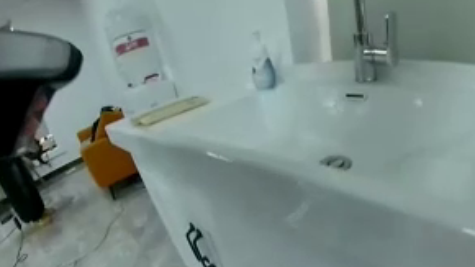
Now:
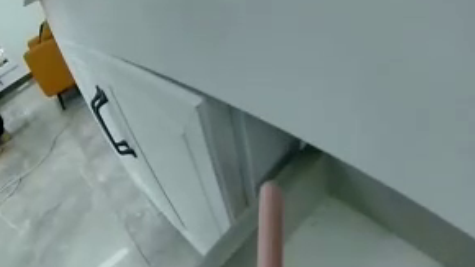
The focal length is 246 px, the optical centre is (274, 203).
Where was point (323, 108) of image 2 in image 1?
out of view
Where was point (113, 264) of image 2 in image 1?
out of view
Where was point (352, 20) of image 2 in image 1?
out of view
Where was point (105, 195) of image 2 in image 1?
out of view
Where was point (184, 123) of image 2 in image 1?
out of view
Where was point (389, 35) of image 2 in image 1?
out of view
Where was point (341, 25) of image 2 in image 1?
out of view
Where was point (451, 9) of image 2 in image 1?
out of view
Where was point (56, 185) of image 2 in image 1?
out of view
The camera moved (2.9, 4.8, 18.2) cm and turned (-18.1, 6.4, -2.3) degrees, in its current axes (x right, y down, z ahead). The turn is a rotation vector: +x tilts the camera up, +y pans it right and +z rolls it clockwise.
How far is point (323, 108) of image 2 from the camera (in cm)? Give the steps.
Same point in image 1: out of view, so can't triangulate
Depth ~ 6.7 cm
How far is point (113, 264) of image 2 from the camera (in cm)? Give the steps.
Same point in image 1: out of view, so can't triangulate
Depth ~ 74.8 cm
